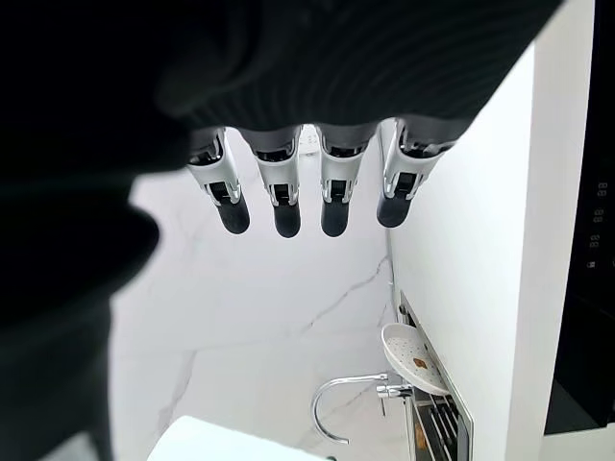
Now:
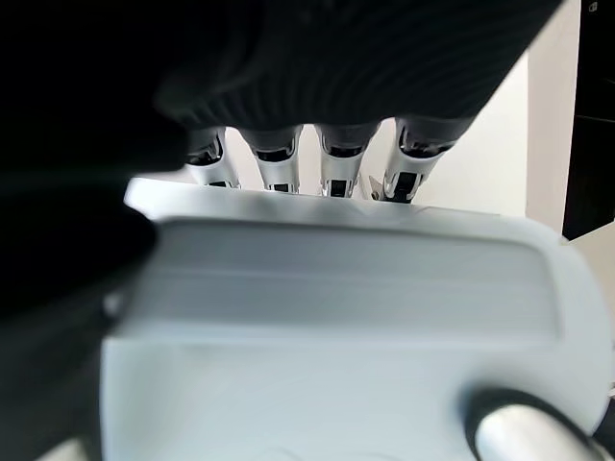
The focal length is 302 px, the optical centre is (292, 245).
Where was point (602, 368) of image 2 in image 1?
out of view
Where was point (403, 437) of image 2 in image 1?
out of view
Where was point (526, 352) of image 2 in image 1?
out of view
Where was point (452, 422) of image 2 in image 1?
out of view
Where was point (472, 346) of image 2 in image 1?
out of view
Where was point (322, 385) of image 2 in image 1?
out of view
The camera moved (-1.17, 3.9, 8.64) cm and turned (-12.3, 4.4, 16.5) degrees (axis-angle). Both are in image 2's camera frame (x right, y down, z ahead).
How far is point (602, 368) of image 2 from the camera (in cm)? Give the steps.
Same point in image 1: out of view, so can't triangulate
Depth ≈ 8.1 cm
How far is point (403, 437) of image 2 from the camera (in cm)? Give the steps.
Same point in image 1: out of view, so can't triangulate
Depth ≈ 9.4 cm
